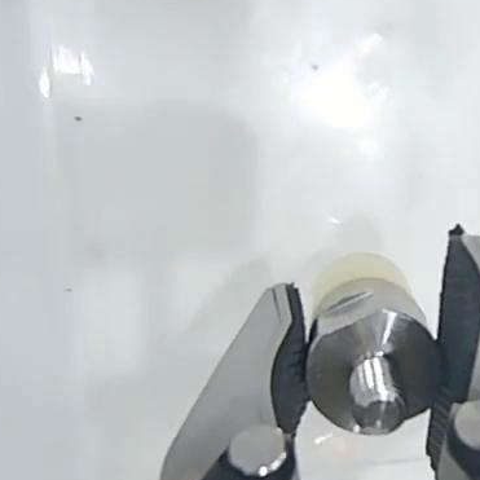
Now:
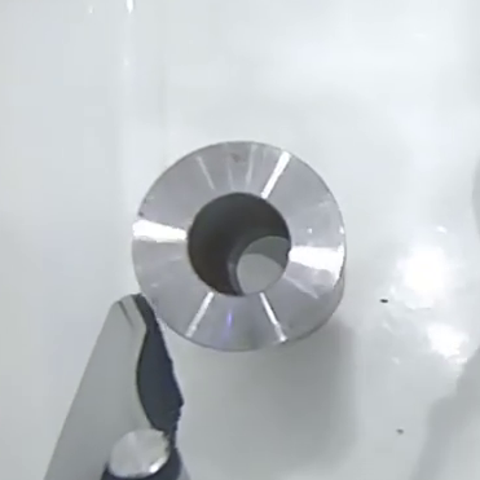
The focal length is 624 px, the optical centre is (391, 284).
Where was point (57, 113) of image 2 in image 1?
out of view
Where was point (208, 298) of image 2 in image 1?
out of view
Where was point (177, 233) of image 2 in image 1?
out of view
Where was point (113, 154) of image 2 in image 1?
out of view
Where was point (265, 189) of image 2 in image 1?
out of view
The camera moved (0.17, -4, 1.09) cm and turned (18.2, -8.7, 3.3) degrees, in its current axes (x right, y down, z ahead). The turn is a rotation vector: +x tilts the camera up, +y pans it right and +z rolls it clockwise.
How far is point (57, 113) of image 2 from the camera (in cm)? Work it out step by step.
Same point in image 1: out of view, so can't triangulate
Depth by eye ≈ 16.0 cm
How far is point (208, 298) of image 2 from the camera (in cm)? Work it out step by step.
Same point in image 1: out of view, so can't triangulate
Depth by eye ≈ 11.0 cm
